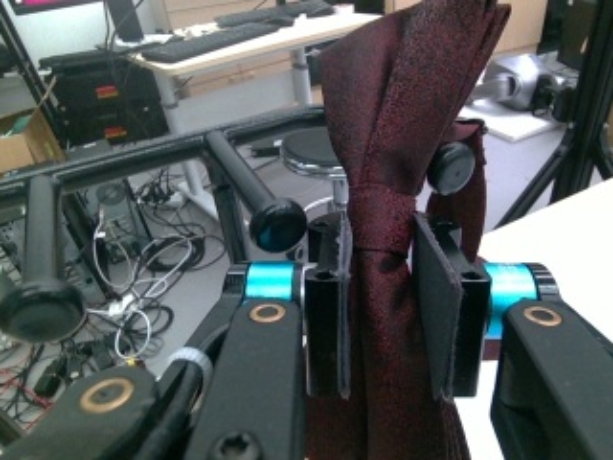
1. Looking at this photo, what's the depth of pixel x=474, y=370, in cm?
7.5 cm
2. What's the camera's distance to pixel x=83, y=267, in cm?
126.9 cm
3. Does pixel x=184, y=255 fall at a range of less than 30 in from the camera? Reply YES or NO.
NO
